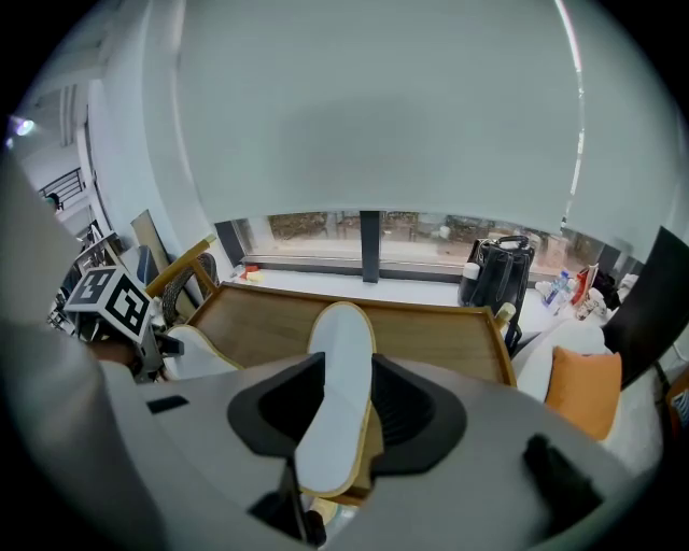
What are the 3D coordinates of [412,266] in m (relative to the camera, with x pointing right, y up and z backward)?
(0.331, 0.045, -0.802)

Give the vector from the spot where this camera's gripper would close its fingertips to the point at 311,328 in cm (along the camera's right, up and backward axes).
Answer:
(-5.9, -4.4, -17.6)

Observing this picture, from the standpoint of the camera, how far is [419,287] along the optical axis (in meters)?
0.741

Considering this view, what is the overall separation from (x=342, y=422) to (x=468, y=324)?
9.97 inches

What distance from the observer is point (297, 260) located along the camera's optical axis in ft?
3.105

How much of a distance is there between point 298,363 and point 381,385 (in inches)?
2.13

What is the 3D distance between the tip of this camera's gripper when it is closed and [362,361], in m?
0.132

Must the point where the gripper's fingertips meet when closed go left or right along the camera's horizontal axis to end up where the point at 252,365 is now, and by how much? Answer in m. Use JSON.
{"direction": "left", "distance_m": 0.157}

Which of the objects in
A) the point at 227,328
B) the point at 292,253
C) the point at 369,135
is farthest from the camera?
the point at 292,253

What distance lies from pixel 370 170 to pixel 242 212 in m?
0.609

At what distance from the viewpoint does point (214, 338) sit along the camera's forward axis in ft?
0.898

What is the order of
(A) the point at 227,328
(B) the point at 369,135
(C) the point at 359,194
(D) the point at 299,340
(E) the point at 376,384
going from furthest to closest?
1. (C) the point at 359,194
2. (B) the point at 369,135
3. (A) the point at 227,328
4. (D) the point at 299,340
5. (E) the point at 376,384

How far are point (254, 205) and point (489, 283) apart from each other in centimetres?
101.8

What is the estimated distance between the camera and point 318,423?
0.155 m

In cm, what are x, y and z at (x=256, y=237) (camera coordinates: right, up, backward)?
(-70.2, 29.0, -113.3)

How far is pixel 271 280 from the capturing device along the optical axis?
890 mm

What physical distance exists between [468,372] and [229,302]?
505mm

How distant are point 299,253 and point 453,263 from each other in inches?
36.08

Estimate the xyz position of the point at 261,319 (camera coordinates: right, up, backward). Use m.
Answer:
(-0.182, -0.092, -0.309)

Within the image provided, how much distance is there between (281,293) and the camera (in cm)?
34.4

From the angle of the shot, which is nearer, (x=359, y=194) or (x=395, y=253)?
(x=359, y=194)

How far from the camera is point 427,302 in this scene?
66.9 centimetres

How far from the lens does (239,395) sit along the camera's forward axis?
51 millimetres

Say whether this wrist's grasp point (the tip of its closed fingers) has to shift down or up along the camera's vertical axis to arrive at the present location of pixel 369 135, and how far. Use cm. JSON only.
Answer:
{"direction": "up", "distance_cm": 47.7}

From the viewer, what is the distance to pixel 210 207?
2.248ft

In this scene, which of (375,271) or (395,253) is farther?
(395,253)

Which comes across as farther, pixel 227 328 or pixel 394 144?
pixel 394 144
